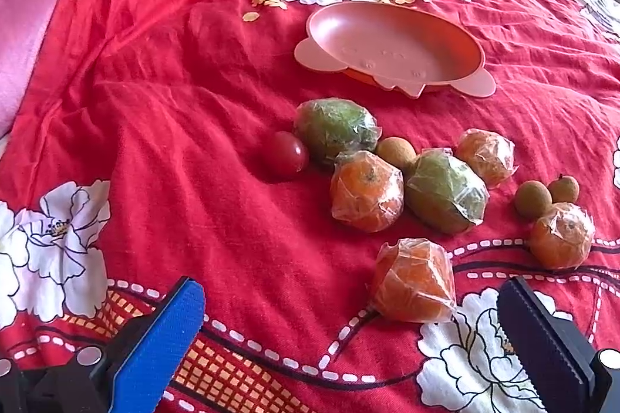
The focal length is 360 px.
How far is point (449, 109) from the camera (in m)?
0.267
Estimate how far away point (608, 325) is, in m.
0.172
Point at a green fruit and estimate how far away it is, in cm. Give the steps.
Pixel: (330, 125)
Endpoints: (301, 139), (371, 114)
Size in pixels = sqrt((371 - 301)^2 + (139 - 114)^2) = 74 px
Real size ≈ 4.5 cm
Distance from the camera = focal length * real size / size in pixels = 360 * 4.5 / 74 = 21.9 cm
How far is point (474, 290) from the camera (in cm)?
17.9
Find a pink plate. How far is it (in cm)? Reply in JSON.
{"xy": [408, 51], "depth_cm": 31.9}
